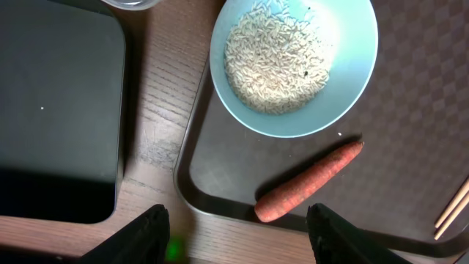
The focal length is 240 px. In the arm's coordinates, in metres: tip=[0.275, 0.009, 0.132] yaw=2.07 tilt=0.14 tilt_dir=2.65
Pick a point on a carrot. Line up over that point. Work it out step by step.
Carrot: pixel (283, 198)
Going straight down, the gripper lands at: (218, 112)
Error right in the image ~ 0.063 m
Error up in the image ~ -0.085 m
Image right, in the arm's axes = (cos(yaw), sin(yaw)) = (cos(2.07), sin(2.07)) = (-0.479, 0.878)
Image up, in the arm's axes = (-sin(yaw), cos(yaw)) = (-0.878, -0.479)
Move = error right * image right + error up * image up = 0.063 * (-0.479, 0.878) + (-0.085) * (-0.878, -0.479) = (0.044, 0.096) m
Goal = tip + move = (0.275, 0.009) + (0.044, 0.096) = (0.319, 0.105) m
Length of the move = sqrt(0.044**2 + 0.096**2) = 0.106 m
Lined up before the move (within 0.02 m)? 0.106 >= 0.02, so no
